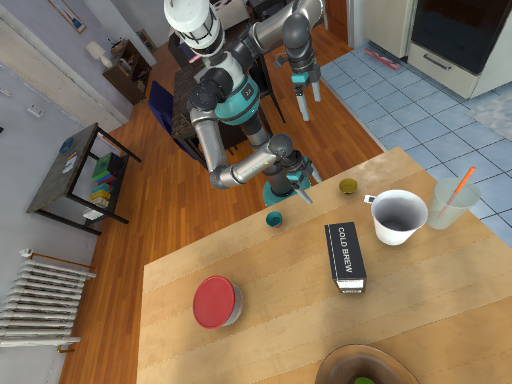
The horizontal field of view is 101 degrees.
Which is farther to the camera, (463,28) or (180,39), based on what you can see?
(180,39)

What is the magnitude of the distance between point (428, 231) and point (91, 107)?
5157 millimetres

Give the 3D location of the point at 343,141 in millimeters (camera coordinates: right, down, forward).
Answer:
(836, -483, 2029)

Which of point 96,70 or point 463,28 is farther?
point 96,70

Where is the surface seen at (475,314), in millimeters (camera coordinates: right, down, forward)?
(528, 294, 510)

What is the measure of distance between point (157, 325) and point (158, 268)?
22.6 cm

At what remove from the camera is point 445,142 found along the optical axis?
164.9 cm

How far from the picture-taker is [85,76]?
12.179 feet

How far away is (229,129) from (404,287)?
1566 millimetres

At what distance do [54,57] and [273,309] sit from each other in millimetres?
4829

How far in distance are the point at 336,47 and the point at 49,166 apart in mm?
3938

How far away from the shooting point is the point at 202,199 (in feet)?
7.741

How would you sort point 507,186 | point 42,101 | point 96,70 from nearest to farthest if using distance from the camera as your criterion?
point 507,186 → point 42,101 → point 96,70

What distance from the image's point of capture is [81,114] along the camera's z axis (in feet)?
13.191

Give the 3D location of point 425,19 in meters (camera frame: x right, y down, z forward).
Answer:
(1.407, -1.432, 1.762)

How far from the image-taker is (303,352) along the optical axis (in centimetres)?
59.9

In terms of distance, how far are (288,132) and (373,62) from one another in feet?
4.181

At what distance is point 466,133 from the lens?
1623 mm

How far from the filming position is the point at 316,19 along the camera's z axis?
0.588m

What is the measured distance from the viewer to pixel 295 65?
561 millimetres

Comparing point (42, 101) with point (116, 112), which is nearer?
point (42, 101)

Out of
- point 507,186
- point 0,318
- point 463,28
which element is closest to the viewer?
point 507,186

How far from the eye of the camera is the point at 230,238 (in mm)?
886
